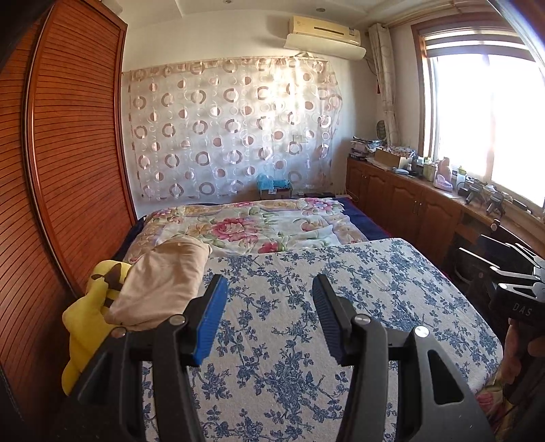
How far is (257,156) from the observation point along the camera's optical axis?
203.5cm

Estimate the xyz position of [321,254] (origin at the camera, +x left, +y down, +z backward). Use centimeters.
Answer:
(-11.7, 6.7, -47.6)

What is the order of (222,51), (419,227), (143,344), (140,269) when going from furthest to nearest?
1. (222,51)
2. (419,227)
3. (140,269)
4. (143,344)

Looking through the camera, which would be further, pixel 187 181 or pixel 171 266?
pixel 187 181

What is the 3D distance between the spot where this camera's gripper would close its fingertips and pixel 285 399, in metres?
0.195

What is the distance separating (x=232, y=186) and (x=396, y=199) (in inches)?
61.88

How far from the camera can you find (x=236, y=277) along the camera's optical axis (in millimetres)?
415

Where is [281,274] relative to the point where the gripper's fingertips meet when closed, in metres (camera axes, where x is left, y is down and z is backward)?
(-0.022, 0.064, -0.291)

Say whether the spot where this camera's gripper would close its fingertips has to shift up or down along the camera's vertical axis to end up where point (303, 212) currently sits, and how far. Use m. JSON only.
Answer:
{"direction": "up", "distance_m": 0.125}

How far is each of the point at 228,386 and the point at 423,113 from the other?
2.279 m

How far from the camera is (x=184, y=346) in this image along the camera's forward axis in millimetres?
63

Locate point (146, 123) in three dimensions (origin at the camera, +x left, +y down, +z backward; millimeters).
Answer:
(1226, -1019, -1631)

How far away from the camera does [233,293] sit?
0.373 meters

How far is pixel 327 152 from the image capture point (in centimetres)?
210.6

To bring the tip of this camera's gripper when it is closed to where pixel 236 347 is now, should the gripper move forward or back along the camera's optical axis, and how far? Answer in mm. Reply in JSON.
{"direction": "forward", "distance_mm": 139}

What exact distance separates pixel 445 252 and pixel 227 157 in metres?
2.049

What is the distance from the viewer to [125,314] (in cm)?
27.5

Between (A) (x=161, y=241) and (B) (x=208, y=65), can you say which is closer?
(A) (x=161, y=241)

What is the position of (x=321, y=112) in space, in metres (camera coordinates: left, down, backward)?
(-0.526, -1.181, -1.914)

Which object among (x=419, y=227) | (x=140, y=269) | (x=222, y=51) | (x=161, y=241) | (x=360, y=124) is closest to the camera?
(x=140, y=269)

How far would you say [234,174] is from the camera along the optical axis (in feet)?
6.751

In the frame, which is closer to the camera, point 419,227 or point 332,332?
point 332,332

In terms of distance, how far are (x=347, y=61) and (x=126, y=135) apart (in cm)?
252.4

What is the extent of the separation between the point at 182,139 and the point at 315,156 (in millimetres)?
1373

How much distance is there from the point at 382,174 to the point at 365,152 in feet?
1.273

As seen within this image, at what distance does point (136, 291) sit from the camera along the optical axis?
1.074 feet

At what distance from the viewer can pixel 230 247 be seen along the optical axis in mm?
1012
